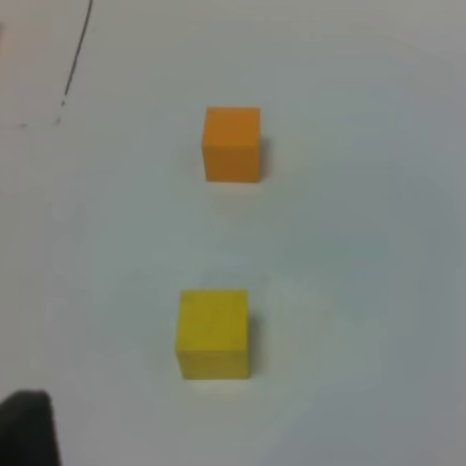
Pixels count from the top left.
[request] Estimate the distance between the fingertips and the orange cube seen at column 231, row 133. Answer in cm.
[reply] Roughly 33.8 cm.
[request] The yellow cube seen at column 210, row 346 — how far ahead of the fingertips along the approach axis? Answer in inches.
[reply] 7.9 in more.
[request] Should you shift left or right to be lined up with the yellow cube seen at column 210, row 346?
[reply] Left, that's it.
